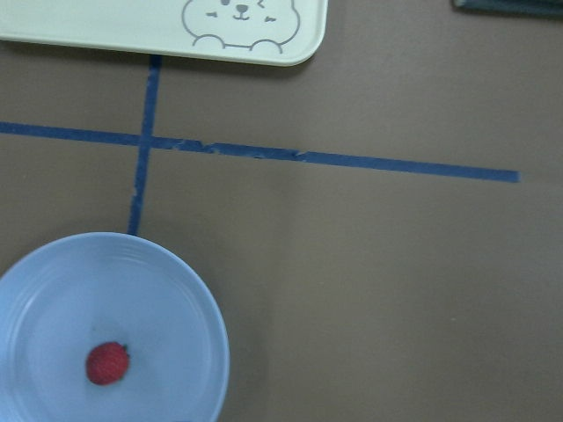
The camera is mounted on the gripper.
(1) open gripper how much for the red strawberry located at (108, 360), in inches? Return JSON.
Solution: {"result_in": 1.2}
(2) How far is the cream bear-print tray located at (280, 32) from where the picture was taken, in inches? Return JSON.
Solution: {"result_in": 14.0}
